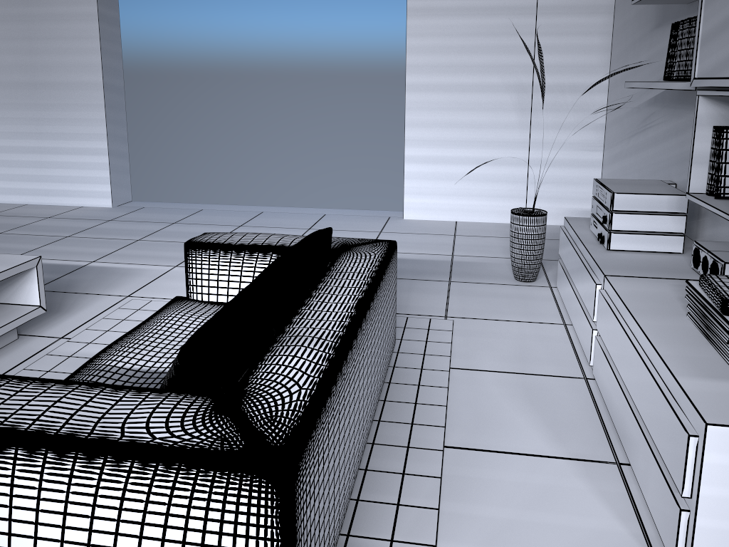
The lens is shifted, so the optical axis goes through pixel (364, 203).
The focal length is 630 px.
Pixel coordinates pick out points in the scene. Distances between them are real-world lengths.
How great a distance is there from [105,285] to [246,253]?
64.6 inches

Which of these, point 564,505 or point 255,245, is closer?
point 564,505

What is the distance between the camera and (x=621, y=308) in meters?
2.24

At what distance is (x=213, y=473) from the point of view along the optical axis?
44.9 inches

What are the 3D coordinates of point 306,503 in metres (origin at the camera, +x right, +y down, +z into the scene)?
(-0.11, 0.58, 1.22)

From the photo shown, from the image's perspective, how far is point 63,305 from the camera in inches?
136

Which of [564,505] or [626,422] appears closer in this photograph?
[564,505]

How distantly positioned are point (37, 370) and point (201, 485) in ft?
6.19

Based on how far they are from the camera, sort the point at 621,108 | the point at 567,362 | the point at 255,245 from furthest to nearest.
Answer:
1. the point at 621,108
2. the point at 567,362
3. the point at 255,245

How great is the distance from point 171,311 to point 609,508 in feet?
5.53

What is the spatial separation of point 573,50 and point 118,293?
3.90 m

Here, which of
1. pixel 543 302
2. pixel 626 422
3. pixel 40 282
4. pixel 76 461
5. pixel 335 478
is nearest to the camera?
pixel 76 461

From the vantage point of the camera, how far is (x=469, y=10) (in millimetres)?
5209

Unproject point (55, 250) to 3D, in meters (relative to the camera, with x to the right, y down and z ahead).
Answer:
(-2.24, 0.34, 4.56)

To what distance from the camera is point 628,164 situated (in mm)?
4426

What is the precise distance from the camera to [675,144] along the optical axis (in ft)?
11.2

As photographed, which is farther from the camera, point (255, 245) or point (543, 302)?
point (543, 302)

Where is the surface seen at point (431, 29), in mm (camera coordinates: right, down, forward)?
(567, -1468, 5291)

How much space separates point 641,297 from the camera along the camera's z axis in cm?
228

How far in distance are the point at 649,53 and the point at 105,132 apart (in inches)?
186

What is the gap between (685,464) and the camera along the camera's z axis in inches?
58.6

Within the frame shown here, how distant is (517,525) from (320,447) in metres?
0.77

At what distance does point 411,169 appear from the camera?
554 cm
